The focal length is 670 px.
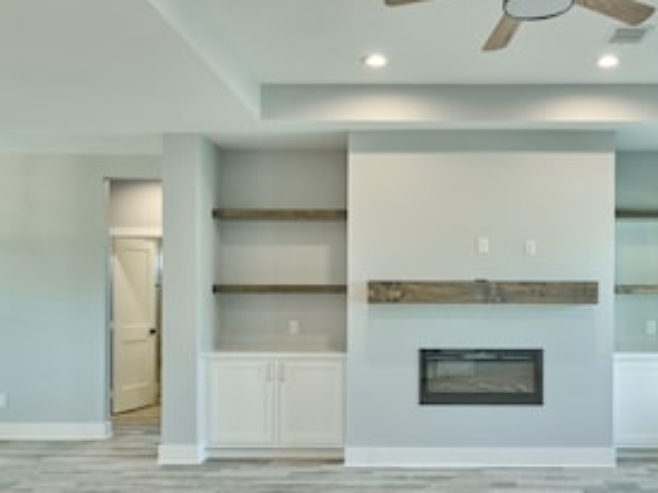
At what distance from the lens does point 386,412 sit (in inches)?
213

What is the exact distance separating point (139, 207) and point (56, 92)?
3.46 metres

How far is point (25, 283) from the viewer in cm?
688

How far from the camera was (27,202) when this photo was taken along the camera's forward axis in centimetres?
693

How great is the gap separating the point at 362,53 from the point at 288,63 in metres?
0.54

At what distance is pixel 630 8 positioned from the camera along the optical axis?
9.24 feet

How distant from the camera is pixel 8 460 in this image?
591 cm

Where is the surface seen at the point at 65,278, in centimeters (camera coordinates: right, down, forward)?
(-246, 34, 682)

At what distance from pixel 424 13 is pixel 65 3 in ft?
5.86

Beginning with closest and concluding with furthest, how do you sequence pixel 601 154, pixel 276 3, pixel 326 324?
pixel 276 3 → pixel 601 154 → pixel 326 324

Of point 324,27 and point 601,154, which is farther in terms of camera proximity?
point 601,154

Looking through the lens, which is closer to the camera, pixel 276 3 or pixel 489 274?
pixel 276 3

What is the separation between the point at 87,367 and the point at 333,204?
282 cm

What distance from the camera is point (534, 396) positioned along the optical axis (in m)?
5.27

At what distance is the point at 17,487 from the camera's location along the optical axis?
5113mm

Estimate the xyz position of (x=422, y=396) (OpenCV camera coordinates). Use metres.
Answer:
(0.79, 1.23, 5.39)

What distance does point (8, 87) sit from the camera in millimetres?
4624

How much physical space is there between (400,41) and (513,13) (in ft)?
4.73

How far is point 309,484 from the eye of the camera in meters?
4.91

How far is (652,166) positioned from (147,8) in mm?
4664

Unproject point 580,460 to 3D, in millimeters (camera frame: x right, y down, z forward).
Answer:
(2043, 1735, 5128)

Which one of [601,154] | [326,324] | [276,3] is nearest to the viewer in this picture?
[276,3]
